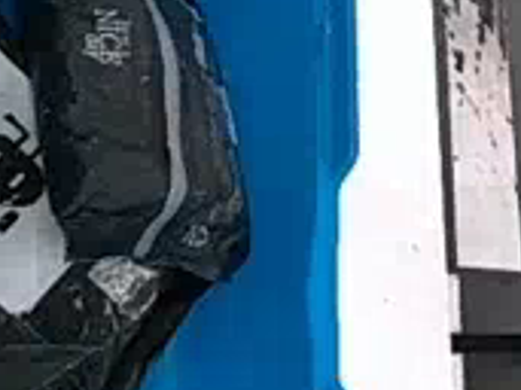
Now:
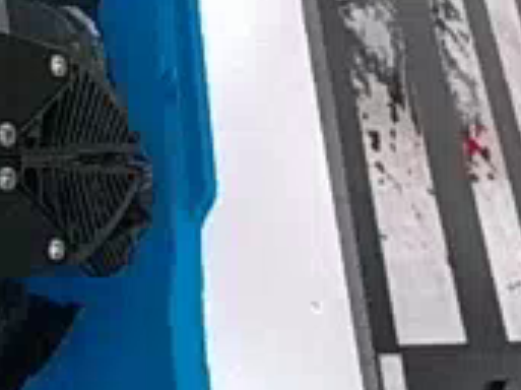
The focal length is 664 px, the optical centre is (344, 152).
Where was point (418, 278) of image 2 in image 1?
[485, 203]
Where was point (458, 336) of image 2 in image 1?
[516, 264]
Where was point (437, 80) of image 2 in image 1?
out of view
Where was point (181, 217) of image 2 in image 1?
[323, 170]
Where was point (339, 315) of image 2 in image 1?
[435, 258]
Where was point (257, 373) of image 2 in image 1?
[359, 309]
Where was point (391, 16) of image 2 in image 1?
out of view
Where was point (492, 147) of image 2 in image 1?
out of view
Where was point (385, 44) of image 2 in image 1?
out of view
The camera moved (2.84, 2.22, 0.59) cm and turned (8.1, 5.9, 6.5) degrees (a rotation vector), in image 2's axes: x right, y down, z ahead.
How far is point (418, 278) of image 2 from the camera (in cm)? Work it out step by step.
Same point in image 1: (485, 203)
Lens distortion: small
Without the rotation = (485, 203) rotated by (-8.1, -5.9, -6.5) degrees = (427, 285)
Shift in x = 427 − 418 = 9 px, too small to triangulate
Estimated depth ≈ 203.7 cm
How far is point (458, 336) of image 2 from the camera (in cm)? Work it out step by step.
Same point in image 1: (516, 264)
Lens distortion: small
Without the rotation = (516, 264) rotated by (-8.1, -5.9, -6.5) degrees = (466, 343)
Shift in x = 466 − 458 = 8 px, too small to triangulate
Estimated depth ≈ 210.6 cm
